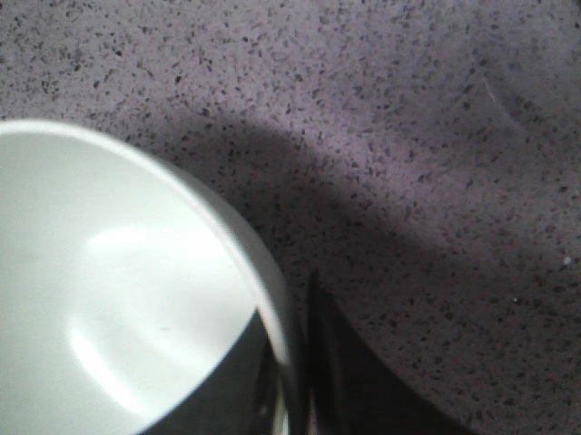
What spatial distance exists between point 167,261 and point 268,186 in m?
0.044

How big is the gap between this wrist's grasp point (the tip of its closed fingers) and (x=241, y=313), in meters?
0.039

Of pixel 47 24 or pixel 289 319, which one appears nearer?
pixel 289 319

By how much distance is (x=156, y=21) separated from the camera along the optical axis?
169 millimetres

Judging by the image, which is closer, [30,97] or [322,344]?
[322,344]

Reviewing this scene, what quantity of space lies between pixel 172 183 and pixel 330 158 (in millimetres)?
73

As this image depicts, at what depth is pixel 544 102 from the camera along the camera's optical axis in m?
0.148

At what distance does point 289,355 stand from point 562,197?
112mm

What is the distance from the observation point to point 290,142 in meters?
0.161

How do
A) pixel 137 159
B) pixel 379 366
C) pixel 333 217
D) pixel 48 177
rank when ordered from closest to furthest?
1. pixel 379 366
2. pixel 137 159
3. pixel 48 177
4. pixel 333 217

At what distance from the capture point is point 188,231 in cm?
15.0

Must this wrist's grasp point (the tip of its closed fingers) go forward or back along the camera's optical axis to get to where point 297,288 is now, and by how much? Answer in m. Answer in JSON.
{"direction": "forward", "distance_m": 0.044}

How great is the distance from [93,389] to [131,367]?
0.015 m

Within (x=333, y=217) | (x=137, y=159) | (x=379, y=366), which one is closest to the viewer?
(x=379, y=366)

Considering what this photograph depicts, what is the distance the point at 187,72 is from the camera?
0.167 m

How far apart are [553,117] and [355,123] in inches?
2.51

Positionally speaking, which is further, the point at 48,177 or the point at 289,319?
the point at 48,177

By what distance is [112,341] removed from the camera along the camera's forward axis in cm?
16.2

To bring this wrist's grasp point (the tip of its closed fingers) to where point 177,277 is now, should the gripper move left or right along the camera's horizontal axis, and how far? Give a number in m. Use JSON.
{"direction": "left", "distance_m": 0.041}

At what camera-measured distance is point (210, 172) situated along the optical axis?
16.6 cm

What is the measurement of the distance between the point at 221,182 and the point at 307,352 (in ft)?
0.254

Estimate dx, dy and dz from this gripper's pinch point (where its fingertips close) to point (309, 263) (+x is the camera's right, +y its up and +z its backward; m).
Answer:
(0.005, 0.012, -0.044)

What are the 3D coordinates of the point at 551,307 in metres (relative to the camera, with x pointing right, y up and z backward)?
(0.087, -0.033, -0.149)

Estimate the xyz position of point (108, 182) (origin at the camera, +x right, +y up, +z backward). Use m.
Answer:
(-0.055, 0.007, -0.138)

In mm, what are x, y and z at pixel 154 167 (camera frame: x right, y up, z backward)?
(-30, 9, -102)

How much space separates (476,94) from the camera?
0.497 feet

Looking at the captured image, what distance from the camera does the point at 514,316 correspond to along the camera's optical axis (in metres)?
0.150
